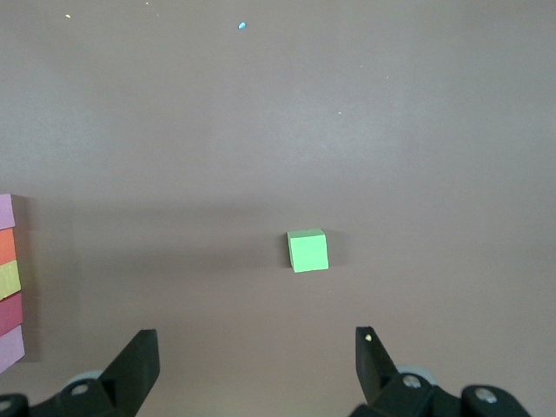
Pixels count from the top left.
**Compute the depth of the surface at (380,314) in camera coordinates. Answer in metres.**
0.645 metres

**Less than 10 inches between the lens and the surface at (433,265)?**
No

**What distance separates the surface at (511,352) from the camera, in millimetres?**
662 millimetres

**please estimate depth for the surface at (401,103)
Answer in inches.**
23.2 inches

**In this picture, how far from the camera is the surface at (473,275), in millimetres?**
638 millimetres

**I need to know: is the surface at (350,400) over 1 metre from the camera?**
No

